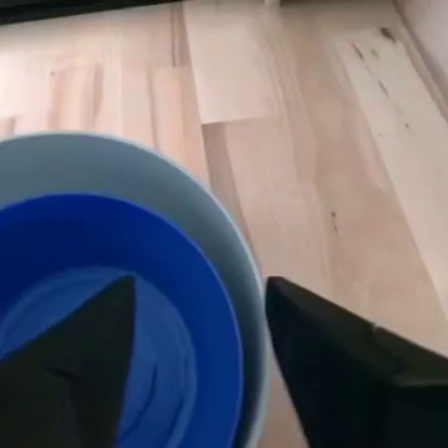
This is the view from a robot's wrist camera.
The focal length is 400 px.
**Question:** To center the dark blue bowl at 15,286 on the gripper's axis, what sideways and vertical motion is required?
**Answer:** 7.3 centimetres left, 2.5 centimetres down

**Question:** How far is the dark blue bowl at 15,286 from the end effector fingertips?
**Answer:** 9.3 centimetres

